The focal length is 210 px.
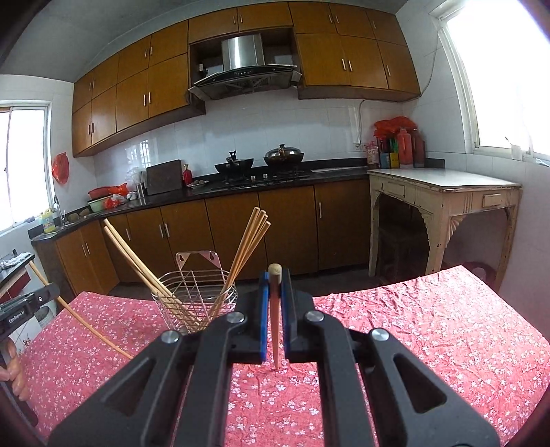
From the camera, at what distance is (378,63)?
1231mm

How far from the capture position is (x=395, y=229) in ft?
3.783

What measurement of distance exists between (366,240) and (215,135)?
1588mm

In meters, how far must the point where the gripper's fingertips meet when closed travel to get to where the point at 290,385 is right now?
0.226

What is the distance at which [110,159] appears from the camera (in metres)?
1.835

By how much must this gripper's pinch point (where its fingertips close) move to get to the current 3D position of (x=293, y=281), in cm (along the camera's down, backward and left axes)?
(39.9, -143.3, -14.8)

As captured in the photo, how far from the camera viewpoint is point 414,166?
149.4 cm

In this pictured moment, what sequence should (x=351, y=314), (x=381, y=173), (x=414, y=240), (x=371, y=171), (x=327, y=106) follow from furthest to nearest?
(x=327, y=106)
(x=371, y=171)
(x=381, y=173)
(x=414, y=240)
(x=351, y=314)

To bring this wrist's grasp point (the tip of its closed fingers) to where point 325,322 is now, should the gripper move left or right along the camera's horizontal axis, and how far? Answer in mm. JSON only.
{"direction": "right", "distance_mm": 19}

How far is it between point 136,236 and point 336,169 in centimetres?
181.2

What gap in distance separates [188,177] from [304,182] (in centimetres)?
110.1

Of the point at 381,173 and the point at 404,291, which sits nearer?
the point at 404,291

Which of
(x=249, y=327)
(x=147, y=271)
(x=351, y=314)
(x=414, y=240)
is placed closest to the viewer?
(x=249, y=327)

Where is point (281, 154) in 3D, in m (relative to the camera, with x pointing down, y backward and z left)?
(-0.509, -1.486, -0.053)

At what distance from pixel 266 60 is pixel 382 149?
1387 mm

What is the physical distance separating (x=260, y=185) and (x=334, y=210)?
535 millimetres

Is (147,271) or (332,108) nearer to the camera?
(147,271)

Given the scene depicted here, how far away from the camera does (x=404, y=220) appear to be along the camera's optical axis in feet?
4.246

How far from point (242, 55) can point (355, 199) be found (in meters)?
1.453

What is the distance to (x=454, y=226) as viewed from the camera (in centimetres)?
61.0

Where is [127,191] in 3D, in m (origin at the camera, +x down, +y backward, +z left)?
(-0.346, -1.828, 1.558)

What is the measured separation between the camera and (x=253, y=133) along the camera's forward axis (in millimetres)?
1787

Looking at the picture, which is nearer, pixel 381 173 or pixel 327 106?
pixel 381 173

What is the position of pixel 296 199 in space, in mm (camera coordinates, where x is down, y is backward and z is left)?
(-162, -1394, -151)

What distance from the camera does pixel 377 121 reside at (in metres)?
1.717

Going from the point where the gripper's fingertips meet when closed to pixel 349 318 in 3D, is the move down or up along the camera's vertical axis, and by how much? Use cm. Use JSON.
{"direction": "down", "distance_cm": 14.4}

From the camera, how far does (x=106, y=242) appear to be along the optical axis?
4.950ft
